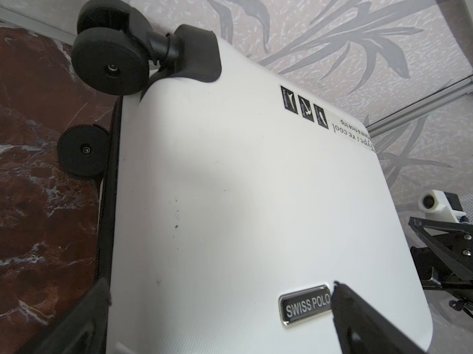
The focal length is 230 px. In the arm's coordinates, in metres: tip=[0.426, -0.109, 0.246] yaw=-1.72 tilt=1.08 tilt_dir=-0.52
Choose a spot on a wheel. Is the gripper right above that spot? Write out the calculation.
Wheel: at (108, 59)
Spot straight below the gripper: (191, 299)
Error right in the picture: about -0.063 m
Error up in the picture: about 0.141 m
Picture right, in the arm's axes = (cos(yaw), sin(yaw)) = (cos(-1.72), sin(-1.72)) = (-0.149, -0.989)
Picture up, in the arm's axes = (-sin(yaw), cos(yaw)) = (0.989, -0.149)
Move = error right * picture right + error up * picture up = -0.063 * (-0.149, -0.989) + 0.141 * (0.989, -0.149) = (0.149, 0.041) m
Goal = tip + move = (0.426, -0.109) + (0.149, 0.041) = (0.575, -0.068) m
Distance to move = sqrt(0.149^2 + 0.041^2) = 0.155 m
Lined up (within 0.02 m)? 0.155 >= 0.02, so no
